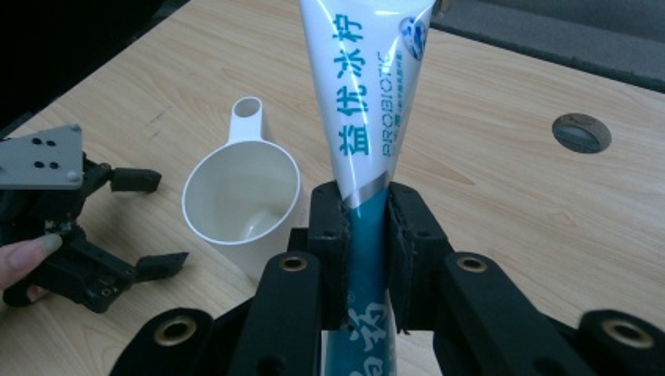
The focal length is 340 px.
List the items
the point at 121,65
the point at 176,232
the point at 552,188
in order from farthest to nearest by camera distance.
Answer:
the point at 121,65 > the point at 176,232 > the point at 552,188

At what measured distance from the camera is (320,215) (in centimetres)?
8.5

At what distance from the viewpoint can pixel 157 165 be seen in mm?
358

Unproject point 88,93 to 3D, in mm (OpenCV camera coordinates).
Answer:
(-309, -120, 429)

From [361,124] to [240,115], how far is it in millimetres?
183

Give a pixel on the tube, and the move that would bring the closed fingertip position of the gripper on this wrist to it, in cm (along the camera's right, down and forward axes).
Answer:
[364,101], offset (0.0, -2.9, -2.3)

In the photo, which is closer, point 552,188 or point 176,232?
point 552,188

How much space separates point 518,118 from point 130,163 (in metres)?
0.40

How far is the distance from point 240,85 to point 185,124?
0.08 meters

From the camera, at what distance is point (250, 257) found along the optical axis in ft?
0.70

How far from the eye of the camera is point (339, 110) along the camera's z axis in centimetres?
9.1

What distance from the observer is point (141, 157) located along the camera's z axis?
366 millimetres

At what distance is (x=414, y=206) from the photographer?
0.09m

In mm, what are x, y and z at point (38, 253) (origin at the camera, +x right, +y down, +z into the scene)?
(-190, 42, 219)

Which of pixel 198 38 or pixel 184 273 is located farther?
pixel 198 38

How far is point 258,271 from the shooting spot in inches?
9.62

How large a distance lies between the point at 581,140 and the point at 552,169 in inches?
1.92

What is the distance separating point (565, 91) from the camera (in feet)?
1.14
